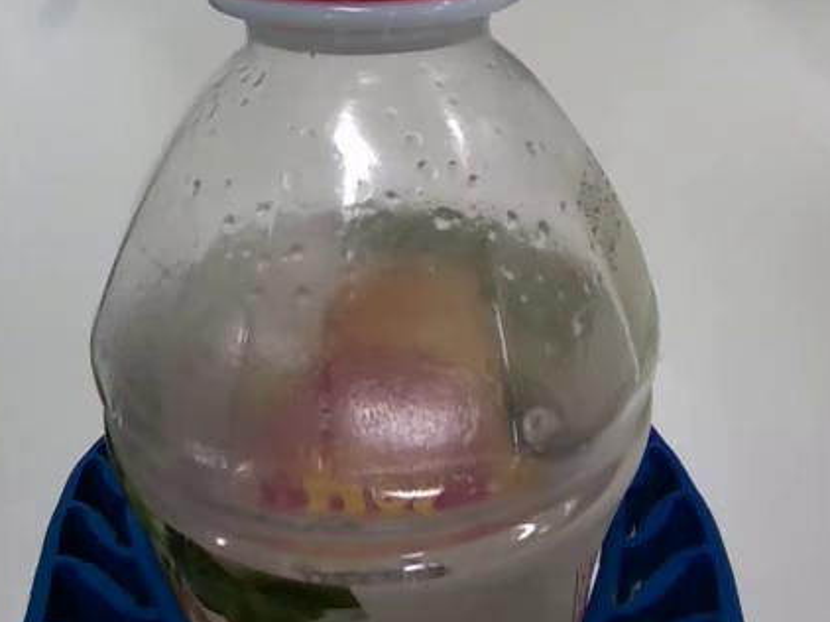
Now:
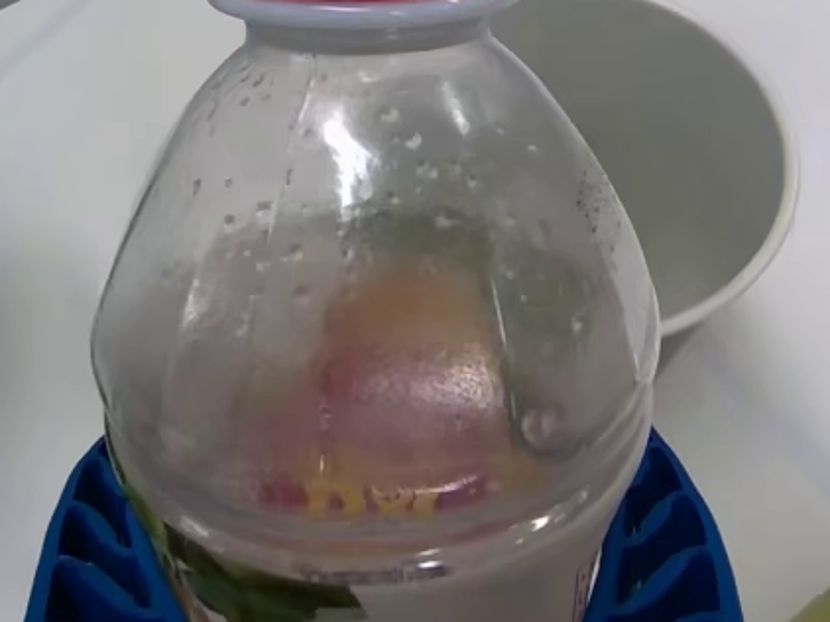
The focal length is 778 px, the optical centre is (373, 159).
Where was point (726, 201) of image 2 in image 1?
out of view
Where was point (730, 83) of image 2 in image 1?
out of view
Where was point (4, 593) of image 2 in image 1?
out of view
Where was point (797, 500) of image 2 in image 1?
out of view
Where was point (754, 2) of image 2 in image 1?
out of view
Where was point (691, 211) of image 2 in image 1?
out of view
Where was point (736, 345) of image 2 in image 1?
out of view
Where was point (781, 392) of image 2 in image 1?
out of view
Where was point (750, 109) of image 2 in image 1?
out of view
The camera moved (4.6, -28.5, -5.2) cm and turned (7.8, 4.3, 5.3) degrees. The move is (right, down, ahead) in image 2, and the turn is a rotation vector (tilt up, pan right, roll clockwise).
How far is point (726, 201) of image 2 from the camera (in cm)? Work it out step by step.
Same point in image 1: out of view, so can't triangulate
Depth ≈ 39.3 cm
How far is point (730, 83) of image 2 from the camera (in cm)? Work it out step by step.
Same point in image 1: out of view, so can't triangulate
Depth ≈ 37.5 cm
